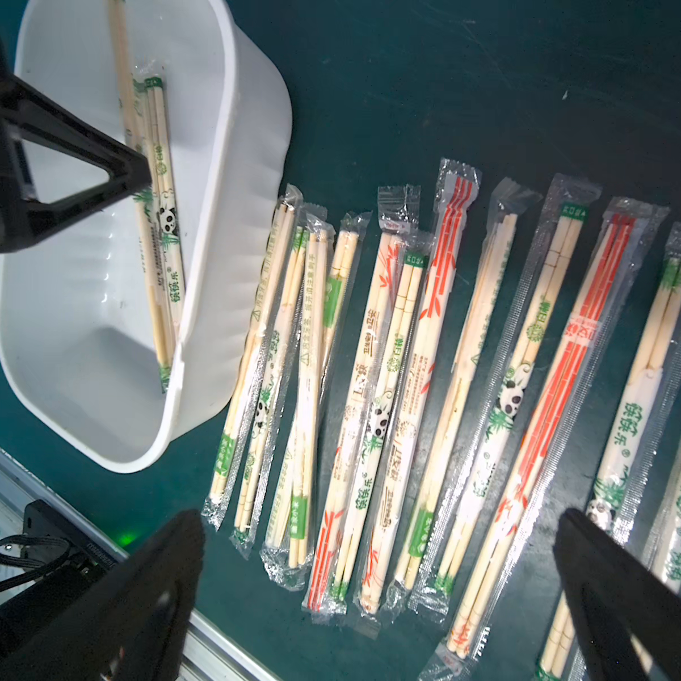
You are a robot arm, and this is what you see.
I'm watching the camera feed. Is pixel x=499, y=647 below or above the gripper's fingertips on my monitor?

below

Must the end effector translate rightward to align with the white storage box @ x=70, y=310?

no

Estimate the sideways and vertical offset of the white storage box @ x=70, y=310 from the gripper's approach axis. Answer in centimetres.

22.2 left and 2.9 down

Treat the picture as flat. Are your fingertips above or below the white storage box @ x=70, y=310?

below

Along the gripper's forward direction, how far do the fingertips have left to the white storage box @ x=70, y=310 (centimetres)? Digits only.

19.1

